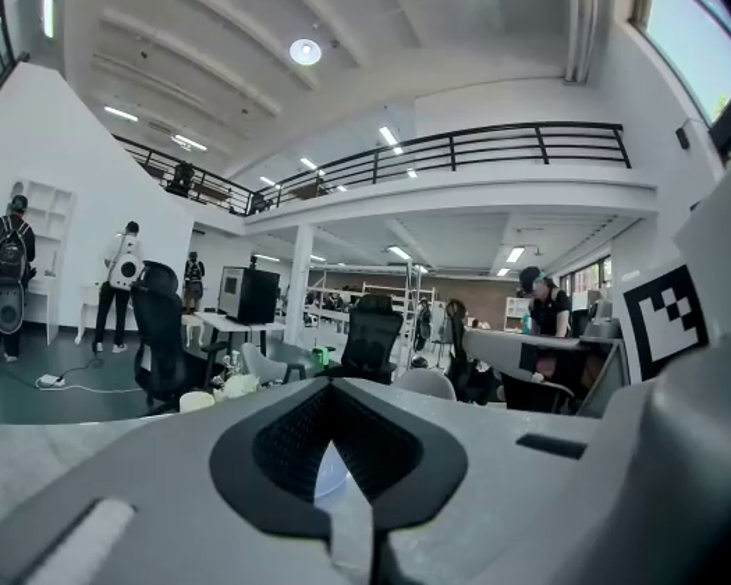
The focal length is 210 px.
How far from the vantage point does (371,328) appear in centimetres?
187.2

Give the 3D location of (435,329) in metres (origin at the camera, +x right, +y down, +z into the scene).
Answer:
(1.998, 1.059, 5.995)

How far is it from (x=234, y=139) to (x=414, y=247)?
666.7 centimetres

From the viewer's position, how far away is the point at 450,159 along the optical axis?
9.006 ft

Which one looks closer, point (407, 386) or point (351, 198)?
point (407, 386)

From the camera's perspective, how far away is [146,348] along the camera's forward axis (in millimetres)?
842

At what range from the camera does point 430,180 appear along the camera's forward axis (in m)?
2.565

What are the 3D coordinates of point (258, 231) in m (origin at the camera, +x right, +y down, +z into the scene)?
(-2.574, -1.467, 4.523)

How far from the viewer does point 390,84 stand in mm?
3145

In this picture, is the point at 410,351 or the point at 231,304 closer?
the point at 231,304

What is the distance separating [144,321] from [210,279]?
482.4 centimetres

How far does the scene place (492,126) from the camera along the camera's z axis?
234.2 cm

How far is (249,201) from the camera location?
5129 mm

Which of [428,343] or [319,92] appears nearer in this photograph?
[319,92]

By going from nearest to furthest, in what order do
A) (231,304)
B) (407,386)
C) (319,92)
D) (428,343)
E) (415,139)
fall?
(407,386)
(231,304)
(415,139)
(319,92)
(428,343)

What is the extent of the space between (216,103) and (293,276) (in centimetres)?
540.6

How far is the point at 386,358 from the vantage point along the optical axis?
1759mm

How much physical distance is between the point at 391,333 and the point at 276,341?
114.85 inches

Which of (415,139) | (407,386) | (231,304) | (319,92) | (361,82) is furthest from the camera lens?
(319,92)

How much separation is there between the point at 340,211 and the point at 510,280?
17.945 feet

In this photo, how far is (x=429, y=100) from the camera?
116.85 inches

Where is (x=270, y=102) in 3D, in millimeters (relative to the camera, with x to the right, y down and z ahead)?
(-2371, -5158, 4000)

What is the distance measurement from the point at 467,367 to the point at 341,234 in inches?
168.09
